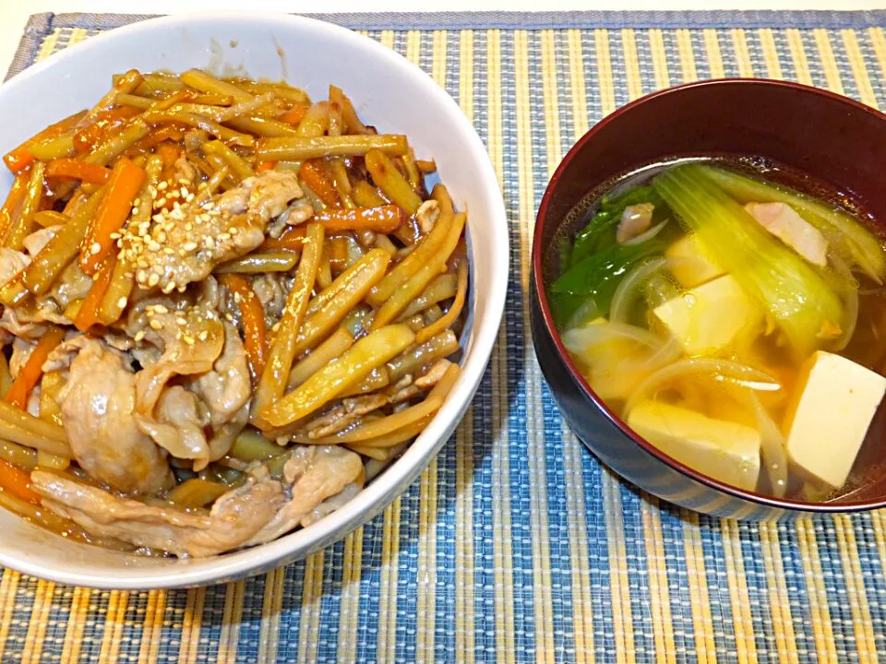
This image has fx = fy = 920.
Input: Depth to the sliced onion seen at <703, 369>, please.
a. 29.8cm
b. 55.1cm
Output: a. 29.8cm
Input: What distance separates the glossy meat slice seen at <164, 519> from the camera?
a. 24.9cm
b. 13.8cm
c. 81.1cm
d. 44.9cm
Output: a. 24.9cm
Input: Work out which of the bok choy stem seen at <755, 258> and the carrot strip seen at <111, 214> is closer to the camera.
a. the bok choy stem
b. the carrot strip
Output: b. the carrot strip
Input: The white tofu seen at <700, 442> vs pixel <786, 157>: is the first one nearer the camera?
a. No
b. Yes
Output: b. Yes
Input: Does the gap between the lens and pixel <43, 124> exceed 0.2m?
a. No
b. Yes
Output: b. Yes
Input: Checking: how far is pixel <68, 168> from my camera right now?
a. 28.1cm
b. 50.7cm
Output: a. 28.1cm
